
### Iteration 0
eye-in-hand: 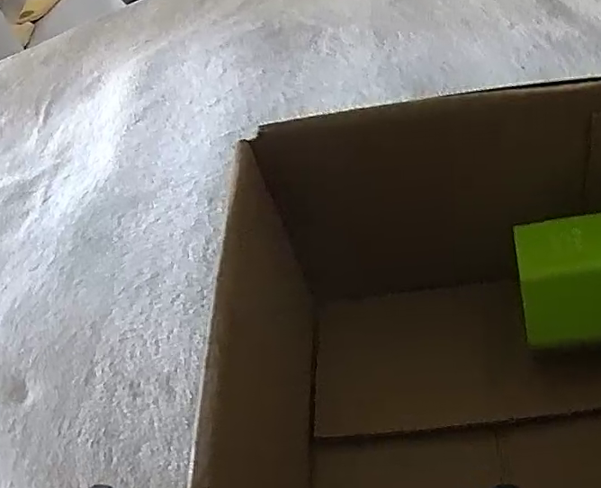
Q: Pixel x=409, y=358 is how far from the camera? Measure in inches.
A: 9.9 inches from the camera.
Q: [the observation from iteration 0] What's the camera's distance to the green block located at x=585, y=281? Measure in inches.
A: It's roughly 7.9 inches from the lens.
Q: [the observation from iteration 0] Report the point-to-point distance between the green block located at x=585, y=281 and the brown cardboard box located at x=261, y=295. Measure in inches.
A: approx 4.1 inches

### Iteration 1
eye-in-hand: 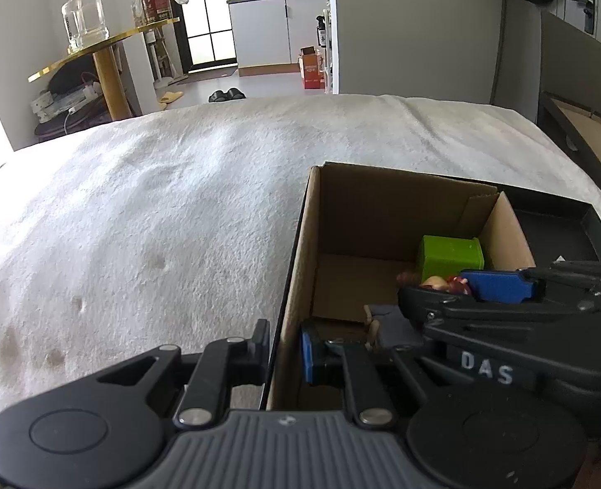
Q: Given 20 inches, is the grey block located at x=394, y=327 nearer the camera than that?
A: Yes
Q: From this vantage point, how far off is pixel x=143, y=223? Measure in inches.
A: It's 13.3 inches away.
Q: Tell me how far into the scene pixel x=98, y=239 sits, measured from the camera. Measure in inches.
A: Estimated at 12.7 inches.
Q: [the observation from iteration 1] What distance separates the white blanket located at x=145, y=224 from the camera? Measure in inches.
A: Depth: 13.1 inches.
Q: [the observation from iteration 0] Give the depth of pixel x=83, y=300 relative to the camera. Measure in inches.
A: Around 13.9 inches.
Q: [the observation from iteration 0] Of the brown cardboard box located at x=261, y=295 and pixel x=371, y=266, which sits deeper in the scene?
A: I think pixel x=371, y=266.
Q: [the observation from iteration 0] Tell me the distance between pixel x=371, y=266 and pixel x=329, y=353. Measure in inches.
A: Approximately 1.5 inches.
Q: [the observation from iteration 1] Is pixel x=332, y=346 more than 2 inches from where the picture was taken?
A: Yes
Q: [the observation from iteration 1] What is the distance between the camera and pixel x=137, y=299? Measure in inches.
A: Roughly 10.0 inches from the viewpoint.
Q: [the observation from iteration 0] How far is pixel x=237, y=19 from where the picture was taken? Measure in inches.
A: Around 22.6 inches.
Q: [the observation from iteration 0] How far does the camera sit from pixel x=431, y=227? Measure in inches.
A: About 9.7 inches from the camera.
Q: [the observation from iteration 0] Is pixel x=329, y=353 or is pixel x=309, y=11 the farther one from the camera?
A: Pixel x=309, y=11, I'd say.
